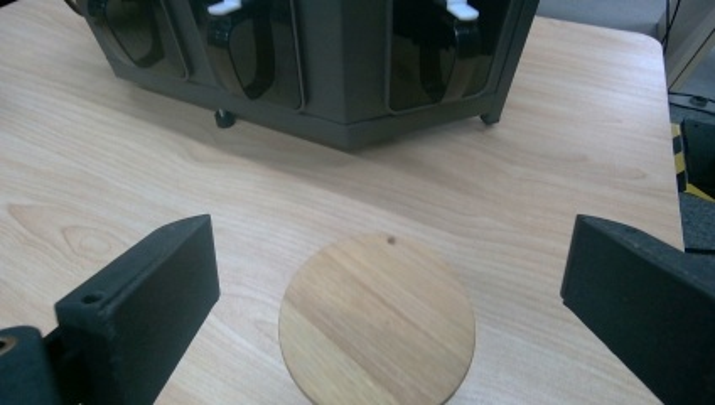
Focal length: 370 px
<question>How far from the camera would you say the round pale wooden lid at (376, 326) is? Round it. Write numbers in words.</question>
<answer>Twelve centimetres</answer>
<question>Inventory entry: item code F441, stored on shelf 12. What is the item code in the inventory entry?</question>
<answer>F441</answer>
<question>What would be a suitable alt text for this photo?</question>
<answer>A round wooden disc lies on a light wood-grain table between two dark gripper jaws, with a dark appliance behind it.</answer>
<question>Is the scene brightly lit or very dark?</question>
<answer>Fairly brightly lit</answer>
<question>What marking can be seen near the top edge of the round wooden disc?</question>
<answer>There is a small dark spot near its top edge.</answer>
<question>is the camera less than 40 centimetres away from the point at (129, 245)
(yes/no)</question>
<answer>Yes</answer>
